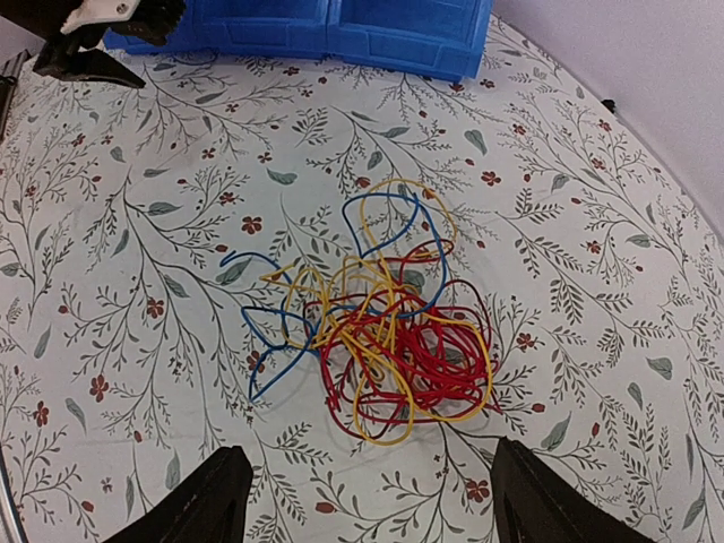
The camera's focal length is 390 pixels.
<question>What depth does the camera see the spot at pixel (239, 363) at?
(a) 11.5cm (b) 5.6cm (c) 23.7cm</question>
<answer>(c) 23.7cm</answer>
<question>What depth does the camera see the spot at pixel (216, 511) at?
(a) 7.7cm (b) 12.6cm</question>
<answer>(a) 7.7cm</answer>
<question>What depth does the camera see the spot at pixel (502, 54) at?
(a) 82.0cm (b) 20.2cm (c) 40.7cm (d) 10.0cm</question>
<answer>(c) 40.7cm</answer>
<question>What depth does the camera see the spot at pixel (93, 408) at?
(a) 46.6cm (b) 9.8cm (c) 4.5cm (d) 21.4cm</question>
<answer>(d) 21.4cm</answer>
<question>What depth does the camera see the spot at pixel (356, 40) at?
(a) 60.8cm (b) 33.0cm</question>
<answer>(b) 33.0cm</answer>
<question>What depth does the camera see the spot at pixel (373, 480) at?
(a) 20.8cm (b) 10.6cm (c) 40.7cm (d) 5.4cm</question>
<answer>(a) 20.8cm</answer>
